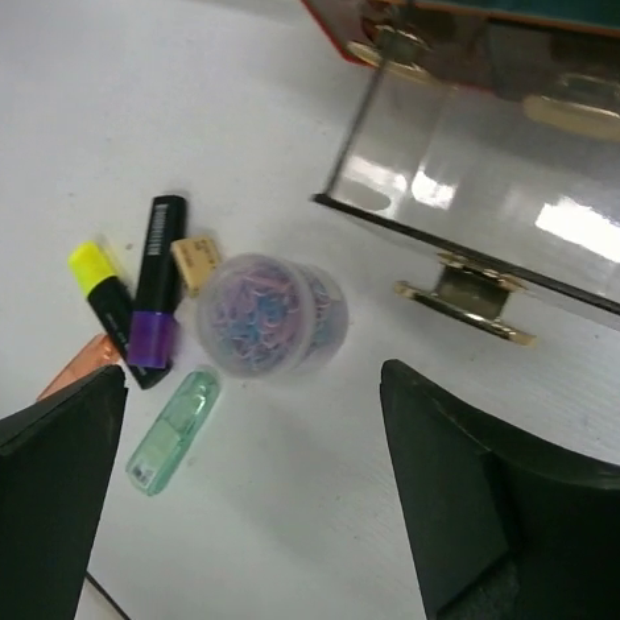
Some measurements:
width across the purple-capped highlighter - 2.5 cm
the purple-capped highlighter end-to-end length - 10.5 cm
